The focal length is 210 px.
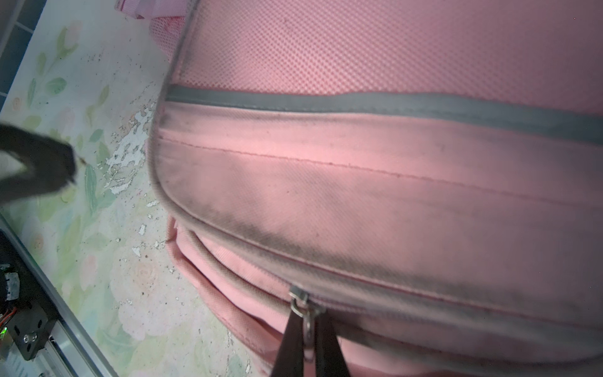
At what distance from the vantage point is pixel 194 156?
0.095m

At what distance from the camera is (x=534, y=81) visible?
6.0 centimetres

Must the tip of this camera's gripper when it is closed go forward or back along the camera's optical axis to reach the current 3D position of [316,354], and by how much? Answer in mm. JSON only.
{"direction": "back", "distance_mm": 25}

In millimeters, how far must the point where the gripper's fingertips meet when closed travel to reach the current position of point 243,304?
32

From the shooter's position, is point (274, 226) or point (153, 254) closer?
point (274, 226)

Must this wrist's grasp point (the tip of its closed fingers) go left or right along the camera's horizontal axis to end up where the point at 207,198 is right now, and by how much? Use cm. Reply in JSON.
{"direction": "left", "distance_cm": 4.2}

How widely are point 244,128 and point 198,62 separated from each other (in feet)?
0.138

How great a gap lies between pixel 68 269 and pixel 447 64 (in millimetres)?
445

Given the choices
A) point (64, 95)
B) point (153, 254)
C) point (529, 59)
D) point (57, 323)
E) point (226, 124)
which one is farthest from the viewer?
point (64, 95)

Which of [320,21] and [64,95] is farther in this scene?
[64,95]

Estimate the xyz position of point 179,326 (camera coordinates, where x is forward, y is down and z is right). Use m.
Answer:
(0.227, 0.129, -0.137)

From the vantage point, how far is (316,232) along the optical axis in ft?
0.256

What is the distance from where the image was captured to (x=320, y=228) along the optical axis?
0.077 m

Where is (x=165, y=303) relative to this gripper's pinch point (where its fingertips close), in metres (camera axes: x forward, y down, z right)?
(0.140, 0.059, -0.155)

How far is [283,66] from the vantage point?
8.4cm

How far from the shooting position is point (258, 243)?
8.3cm

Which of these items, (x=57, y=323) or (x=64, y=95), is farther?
(x=64, y=95)

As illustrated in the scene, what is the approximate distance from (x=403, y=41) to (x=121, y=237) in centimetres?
34.0

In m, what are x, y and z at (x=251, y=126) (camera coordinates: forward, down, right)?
(0.086, -0.027, -0.022)

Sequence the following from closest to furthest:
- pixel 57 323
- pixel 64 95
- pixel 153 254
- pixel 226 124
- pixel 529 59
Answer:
1. pixel 529 59
2. pixel 226 124
3. pixel 153 254
4. pixel 57 323
5. pixel 64 95

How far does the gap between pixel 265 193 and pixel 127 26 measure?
381 millimetres

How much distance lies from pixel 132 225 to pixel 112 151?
0.333 feet

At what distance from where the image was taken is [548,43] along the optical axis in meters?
0.061

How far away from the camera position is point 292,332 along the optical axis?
76mm

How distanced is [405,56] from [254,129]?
0.058 m

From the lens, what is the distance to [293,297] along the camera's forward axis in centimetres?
8.6

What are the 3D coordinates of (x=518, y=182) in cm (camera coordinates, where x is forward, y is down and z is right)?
(6.0, -0.4, 6.0)
